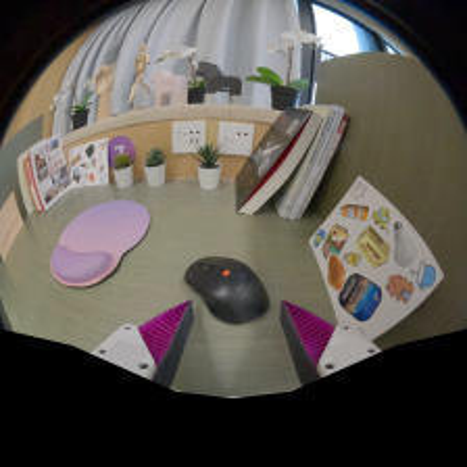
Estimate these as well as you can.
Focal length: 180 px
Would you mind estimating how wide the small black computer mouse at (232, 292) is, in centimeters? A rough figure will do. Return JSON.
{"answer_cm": 6}
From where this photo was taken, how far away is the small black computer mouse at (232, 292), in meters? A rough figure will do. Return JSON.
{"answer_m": 0.18}
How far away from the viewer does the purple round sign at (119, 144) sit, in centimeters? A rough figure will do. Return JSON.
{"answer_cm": 41}
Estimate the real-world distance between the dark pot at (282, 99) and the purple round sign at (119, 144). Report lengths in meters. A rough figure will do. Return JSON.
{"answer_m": 0.48}
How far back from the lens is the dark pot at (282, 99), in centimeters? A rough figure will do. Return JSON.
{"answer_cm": 38}
